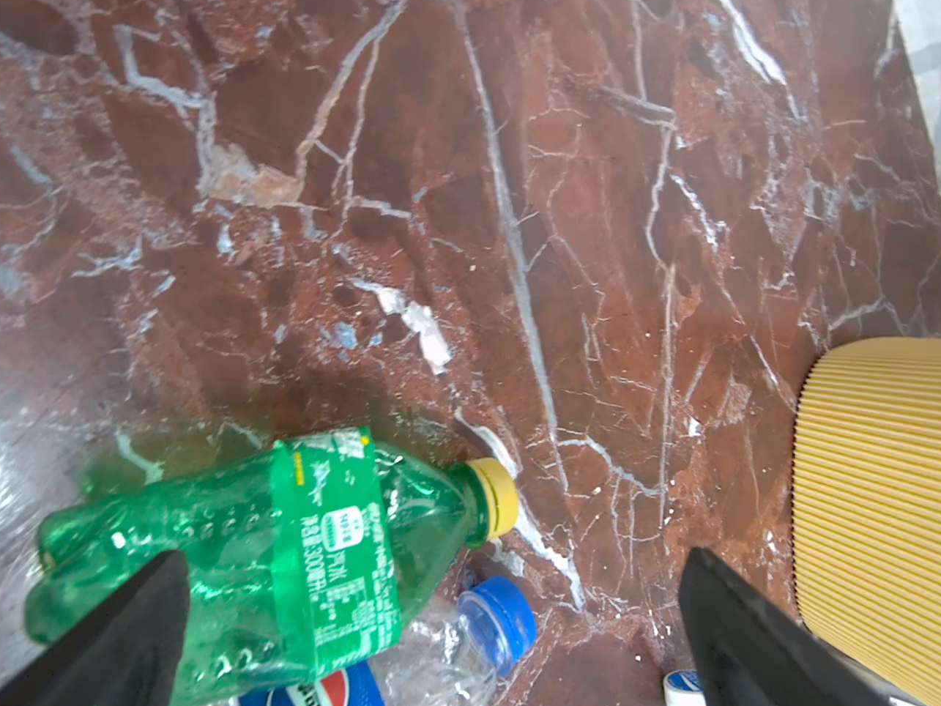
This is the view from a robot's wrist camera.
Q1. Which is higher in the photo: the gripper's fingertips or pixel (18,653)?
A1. The gripper's fingertips.

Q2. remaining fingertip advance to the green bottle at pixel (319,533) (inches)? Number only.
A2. 2.0

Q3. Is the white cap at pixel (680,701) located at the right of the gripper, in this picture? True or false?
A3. True.

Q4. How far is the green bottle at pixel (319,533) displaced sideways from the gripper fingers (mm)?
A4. left 35

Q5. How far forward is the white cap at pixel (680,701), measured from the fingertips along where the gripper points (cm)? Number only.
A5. 8.7

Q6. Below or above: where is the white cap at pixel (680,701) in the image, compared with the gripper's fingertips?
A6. Below.

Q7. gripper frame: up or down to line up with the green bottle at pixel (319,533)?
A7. down

